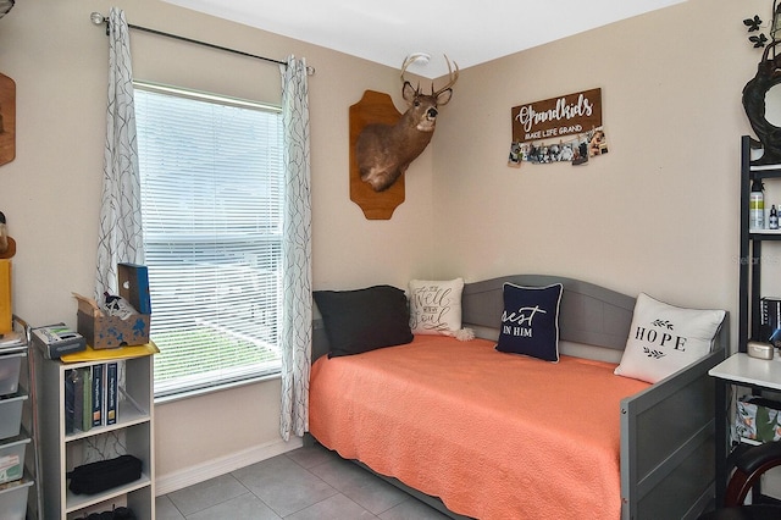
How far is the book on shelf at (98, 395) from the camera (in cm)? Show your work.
Edge pixels: (97, 364), (97, 426)
True span ≈ 24.6 cm
Span in the image = 426 - 364 = 62 px
Focal length ≈ 520 px
Depth = focal length × true span / span in the image = 520 × 24.6 / 62 = 206.3 cm
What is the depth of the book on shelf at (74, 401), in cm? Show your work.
Edge pixels: (74, 369), (73, 433)
True span ≈ 25.4 cm
Span in the image = √((74 - 73)² + (433 - 369)²) = 64 px
Depth = focal length × true span / span in the image = 520 × 25.4 / 64 = 206.4 cm
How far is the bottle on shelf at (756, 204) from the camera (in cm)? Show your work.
Edge pixels: (756, 179), (757, 230)
True span ≈ 22.7 cm
Span in the image = √((757 - 756)² + (230 - 179)²) = 51 px
Depth = focal length × true span / span in the image = 520 × 22.7 / 51 = 231.5 cm
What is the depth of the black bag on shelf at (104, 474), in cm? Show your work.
Edge pixels: (67, 485), (142, 466)
True span ≈ 32.1 cm
Span in the image = √((142 - 67)² + (485 - 466)²) = 77 px
Depth = focal length × true span / span in the image = 520 × 32.1 / 77 = 216.8 cm
